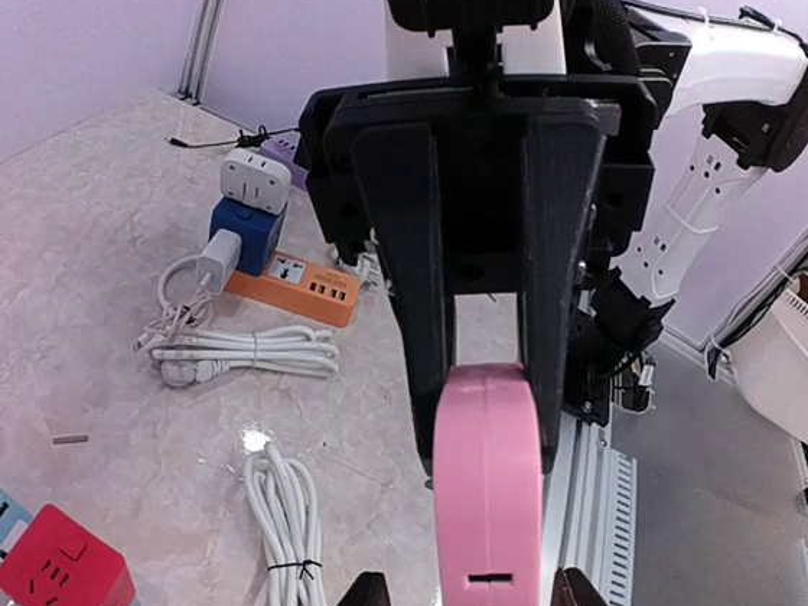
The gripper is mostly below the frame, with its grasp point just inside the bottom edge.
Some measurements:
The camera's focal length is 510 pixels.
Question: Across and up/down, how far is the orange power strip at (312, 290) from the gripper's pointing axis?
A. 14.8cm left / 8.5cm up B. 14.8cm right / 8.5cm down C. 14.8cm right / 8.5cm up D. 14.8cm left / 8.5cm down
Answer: D.

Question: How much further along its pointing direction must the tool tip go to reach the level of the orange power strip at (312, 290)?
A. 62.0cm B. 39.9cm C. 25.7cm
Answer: B.

